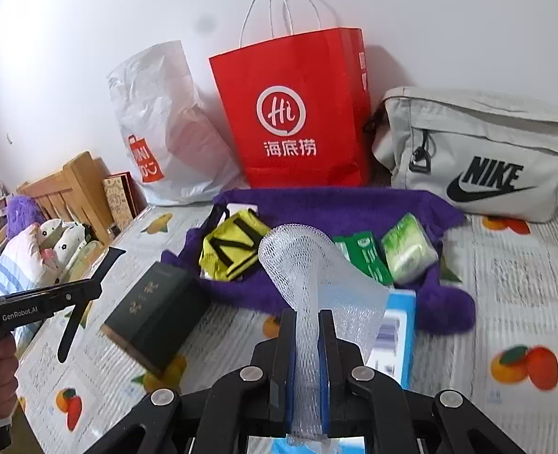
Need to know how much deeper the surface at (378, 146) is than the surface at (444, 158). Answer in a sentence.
The depth offset of the surface at (378, 146) relative to the surface at (444, 158) is 8.2 cm.
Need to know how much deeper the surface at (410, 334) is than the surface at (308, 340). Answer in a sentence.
The depth offset of the surface at (410, 334) relative to the surface at (308, 340) is 9.4 cm.
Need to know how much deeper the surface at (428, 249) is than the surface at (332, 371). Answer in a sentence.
The depth offset of the surface at (428, 249) relative to the surface at (332, 371) is 19.1 cm.
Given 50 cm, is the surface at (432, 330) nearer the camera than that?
Yes.
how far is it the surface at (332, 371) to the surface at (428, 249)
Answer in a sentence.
From the surface at (332, 371) to the surface at (428, 249) it is 23.6 cm.
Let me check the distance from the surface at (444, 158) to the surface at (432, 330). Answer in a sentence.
The actual distance between the surface at (444, 158) and the surface at (432, 330) is close to 23.7 cm.
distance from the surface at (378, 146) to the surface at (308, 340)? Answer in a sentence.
distance from the surface at (378, 146) to the surface at (308, 340) is roughly 39.3 cm
